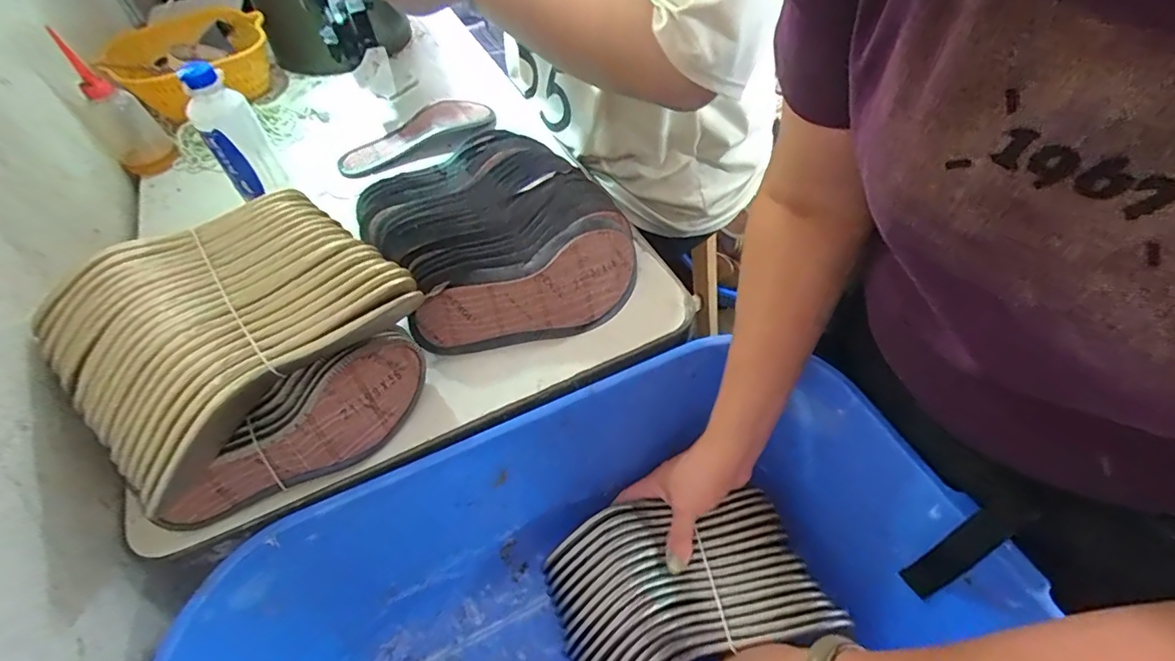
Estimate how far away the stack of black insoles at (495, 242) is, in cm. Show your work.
Edges: (410, 326), (630, 225)
True span: about 25.6 cm
Apparent span = sqrt((630 - 410)^2 + (326 - 225)^2) = 242 px
Focal length: about 520 px
Distance = focal length * true span / apparent span = 520 * 25.6 / 242 = 55.0 cm
